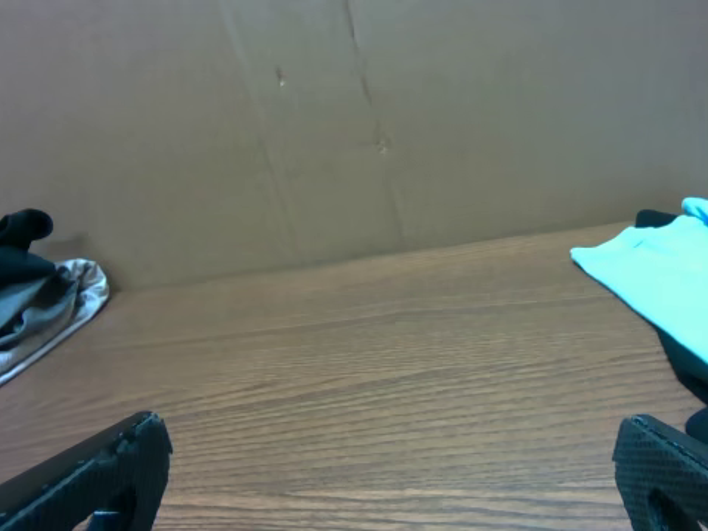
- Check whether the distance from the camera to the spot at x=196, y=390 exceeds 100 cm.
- No.
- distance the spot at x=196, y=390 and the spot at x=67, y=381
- 18.7 cm.
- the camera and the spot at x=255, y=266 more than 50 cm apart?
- Yes.
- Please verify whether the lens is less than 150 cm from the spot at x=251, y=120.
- Yes.
